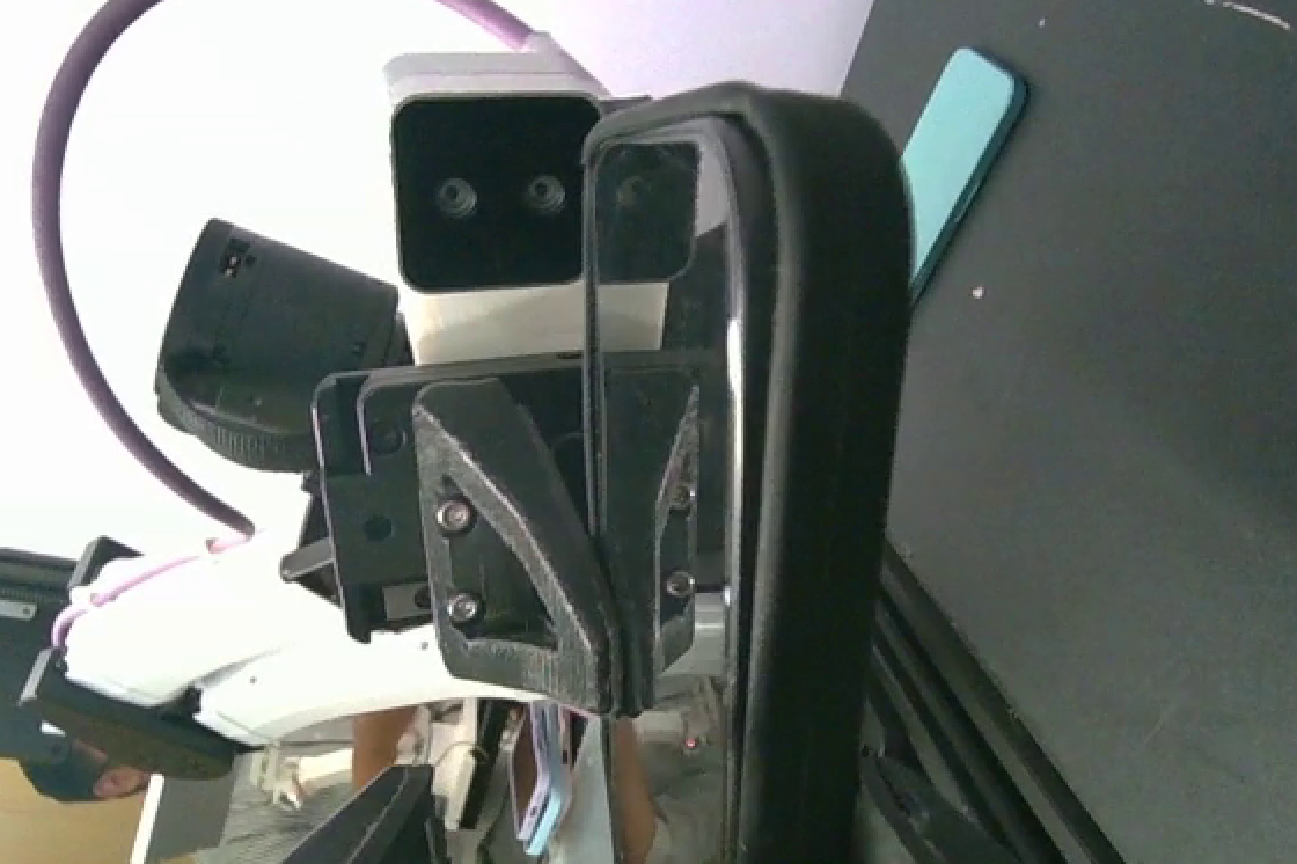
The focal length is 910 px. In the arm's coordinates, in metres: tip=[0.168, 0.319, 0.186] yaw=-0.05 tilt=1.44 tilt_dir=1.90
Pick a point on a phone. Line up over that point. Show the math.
Phone: at (966, 119)
Where the gripper would land: right of the image
Offset right in the image ≈ -0.048 m
Offset up in the image ≈ 0.353 m
Image right, in the arm's axes = (cos(yaw), sin(yaw)) = (cos(-0.05), sin(-0.05)) = (0.999, -0.050)
Image up, in the arm's axes = (-sin(yaw), cos(yaw)) = (0.050, 0.999)
Move = offset right · image right + offset up · image up = -0.048 · (0.999, -0.050) + 0.353 · (0.050, 0.999) = (-0.030, 0.355) m
Target = tip + move = (0.168, 0.319) + (-0.030, 0.355) = (0.138, 0.674) m
Length of the move = √((-0.030)² + 0.355²) = 0.356 m
Lined up before the move (within 0.02 m)? 0.356 ≥ 0.02, so no
